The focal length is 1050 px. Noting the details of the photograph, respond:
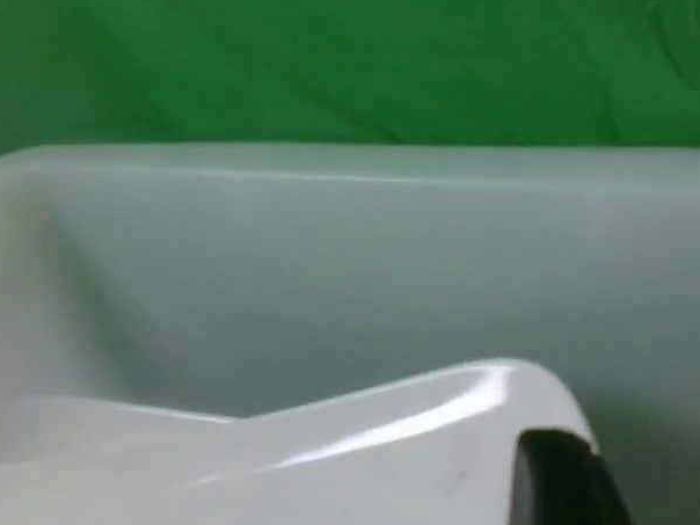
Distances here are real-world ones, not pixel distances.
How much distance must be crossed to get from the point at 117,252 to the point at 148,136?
49 millimetres

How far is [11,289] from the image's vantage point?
16.66 inches

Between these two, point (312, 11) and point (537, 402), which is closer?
point (537, 402)

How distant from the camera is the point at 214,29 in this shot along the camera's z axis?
0.367m

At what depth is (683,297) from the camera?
0.294 m

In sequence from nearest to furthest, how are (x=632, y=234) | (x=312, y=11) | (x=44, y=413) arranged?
1. (x=632, y=234)
2. (x=312, y=11)
3. (x=44, y=413)

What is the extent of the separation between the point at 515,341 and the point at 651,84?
9.2cm

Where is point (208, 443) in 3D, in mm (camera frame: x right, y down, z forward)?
(-46, 59, 342)

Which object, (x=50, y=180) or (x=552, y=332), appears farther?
(x=50, y=180)

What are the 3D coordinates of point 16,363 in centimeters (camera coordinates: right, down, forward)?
(-13.5, 4.1, 42.5)

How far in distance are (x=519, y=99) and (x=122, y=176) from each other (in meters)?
0.159

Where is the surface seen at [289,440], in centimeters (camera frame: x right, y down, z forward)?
(-1.9, 5.5, 32.5)

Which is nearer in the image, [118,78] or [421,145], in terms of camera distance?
[421,145]

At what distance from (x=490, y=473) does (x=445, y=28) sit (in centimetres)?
13.2

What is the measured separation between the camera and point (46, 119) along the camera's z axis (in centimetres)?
43.9

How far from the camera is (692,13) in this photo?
278mm

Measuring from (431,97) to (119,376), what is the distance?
202 millimetres

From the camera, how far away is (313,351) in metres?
0.392

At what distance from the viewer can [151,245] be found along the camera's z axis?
0.410m

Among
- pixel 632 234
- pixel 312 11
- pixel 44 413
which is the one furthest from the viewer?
pixel 44 413

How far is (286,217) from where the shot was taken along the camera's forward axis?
361 millimetres

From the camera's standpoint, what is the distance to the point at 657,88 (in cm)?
29.4

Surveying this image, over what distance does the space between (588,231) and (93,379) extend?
0.793 feet
